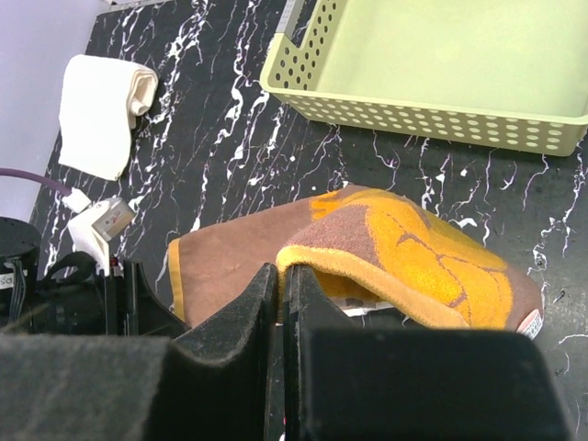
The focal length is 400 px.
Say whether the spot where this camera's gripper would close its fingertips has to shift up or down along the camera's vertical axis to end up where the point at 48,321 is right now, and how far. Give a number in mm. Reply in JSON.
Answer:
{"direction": "down", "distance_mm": 68}

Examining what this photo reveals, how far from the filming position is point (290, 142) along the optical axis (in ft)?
1.543

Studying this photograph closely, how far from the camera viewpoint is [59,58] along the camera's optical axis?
72.6 cm

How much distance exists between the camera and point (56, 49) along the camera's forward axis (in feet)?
2.362

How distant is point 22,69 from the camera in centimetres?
68.2

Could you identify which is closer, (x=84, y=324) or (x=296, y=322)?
(x=296, y=322)

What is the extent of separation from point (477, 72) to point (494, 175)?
0.106 metres

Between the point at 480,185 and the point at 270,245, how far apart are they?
0.221 metres

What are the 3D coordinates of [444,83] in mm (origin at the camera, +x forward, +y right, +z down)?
(394, 150, -137)

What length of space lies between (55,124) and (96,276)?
0.487 metres

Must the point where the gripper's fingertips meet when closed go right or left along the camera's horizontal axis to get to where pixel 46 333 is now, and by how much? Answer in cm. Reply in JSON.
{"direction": "left", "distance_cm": 20.9}

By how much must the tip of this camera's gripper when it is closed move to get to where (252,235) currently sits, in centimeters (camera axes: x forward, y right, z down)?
(30.3, -4.3, -0.1)

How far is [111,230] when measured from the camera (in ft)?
1.272

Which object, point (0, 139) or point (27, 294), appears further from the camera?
point (0, 139)

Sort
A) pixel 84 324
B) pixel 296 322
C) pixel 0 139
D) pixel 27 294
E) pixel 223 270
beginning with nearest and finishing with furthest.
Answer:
1. pixel 296 322
2. pixel 27 294
3. pixel 84 324
4. pixel 223 270
5. pixel 0 139

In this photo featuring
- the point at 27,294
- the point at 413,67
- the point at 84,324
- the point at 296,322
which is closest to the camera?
the point at 296,322

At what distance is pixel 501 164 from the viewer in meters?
0.352

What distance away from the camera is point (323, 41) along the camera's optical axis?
457 millimetres

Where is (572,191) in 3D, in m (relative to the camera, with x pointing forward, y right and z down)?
(0.320, 0.231, -0.024)

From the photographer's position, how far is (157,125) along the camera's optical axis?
23.38 inches

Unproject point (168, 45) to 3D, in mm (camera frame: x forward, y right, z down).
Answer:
(627, -195, -273)

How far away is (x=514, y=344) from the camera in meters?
0.033

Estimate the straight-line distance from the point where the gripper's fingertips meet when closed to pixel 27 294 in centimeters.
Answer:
27.6

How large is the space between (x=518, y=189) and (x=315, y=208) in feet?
0.630

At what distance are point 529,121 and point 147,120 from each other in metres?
0.515

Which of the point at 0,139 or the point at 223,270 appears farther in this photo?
the point at 0,139

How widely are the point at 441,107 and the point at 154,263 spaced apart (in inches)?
15.75
